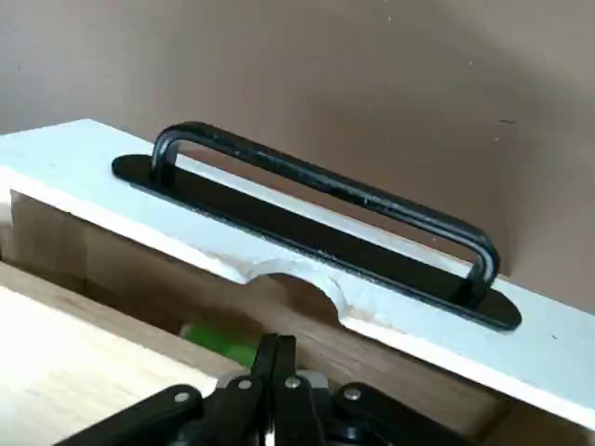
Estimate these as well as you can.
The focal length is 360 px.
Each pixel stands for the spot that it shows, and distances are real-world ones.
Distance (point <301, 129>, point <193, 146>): 9.9 cm.
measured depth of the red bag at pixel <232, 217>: Not in view.
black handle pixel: <326, 177>
